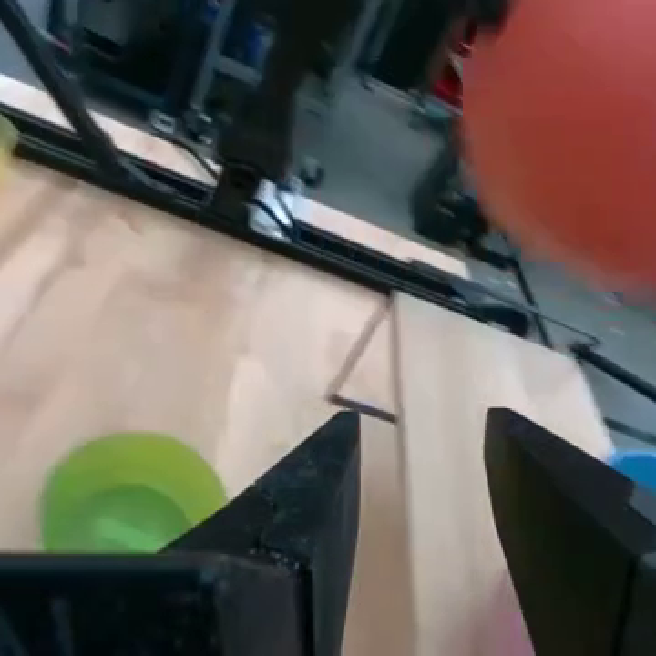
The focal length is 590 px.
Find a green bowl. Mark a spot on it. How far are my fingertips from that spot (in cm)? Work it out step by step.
Where the fingertips would meet: pixel (416, 435), depth ≈ 10.9 cm
Green bowl: pixel (132, 489), depth ≈ 43.6 cm
Ahead = object depth - fingertip depth = 43.6 - 10.9 = 32.7 cm
Right of the fingertips ≈ -17.8 cm
Down from the fingertips ≈ 9.5 cm
Distance = √(ahead² + right² + down²) = √(32.7² + (-17.8)² + 9.5²) = 38.4 cm
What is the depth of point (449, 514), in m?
0.35
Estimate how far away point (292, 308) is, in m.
0.69
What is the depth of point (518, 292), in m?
3.09
